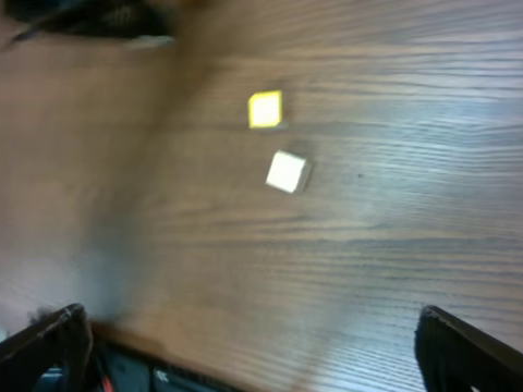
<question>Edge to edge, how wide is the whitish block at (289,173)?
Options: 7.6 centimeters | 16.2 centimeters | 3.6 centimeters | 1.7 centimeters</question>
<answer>3.6 centimeters</answer>
